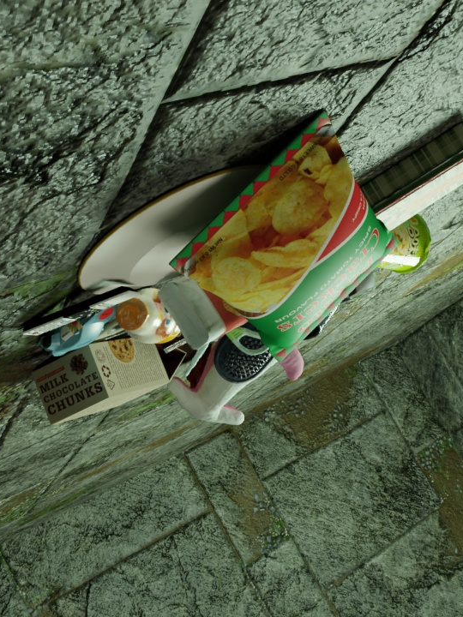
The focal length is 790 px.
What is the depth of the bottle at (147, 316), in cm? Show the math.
Opposite edges: (141, 289), (168, 341)
Physical span across the line of sight ≈ 6.6 cm
Span in pixels = sqrt((168 - 141)^2 + (341 - 289)^2) = 59 px
Distance from the camera = focal length * physical span / span in pixels = 790 * 6.6 / 59 = 88.4 cm
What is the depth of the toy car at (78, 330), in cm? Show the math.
Opposite edges: (40, 344), (115, 307)
Physical span across the line of sight ≈ 9.3 cm
Span in pixels = sqrt((115 - 40)^2 + (344 - 307)^2) = 84 px
Distance from the camera = focal length * physical span / span in pixels = 790 * 9.3 / 84 = 87.5 cm
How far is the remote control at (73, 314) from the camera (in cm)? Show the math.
Opposite edges: (22, 332), (137, 289)
Physical span across the line of sight ≈ 12.4 cm
Span in pixels = sqrt((137 - 22)^2 + (332 - 289)^2) = 123 px
Distance from the camera = focal length * physical span / span in pixels = 790 * 12.4 / 123 = 79.6 cm
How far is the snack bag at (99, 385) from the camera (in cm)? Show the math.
Opposite edges: (42, 404), (182, 353)
Physical span across the line of sight ≈ 19.8 cm
Span in pixels = sqrt((182 - 42)^2 + (404 - 353)^2) = 149 px
Distance from the camera = focal length * physical span / span in pixels = 790 * 19.8 / 149 = 105.0 cm
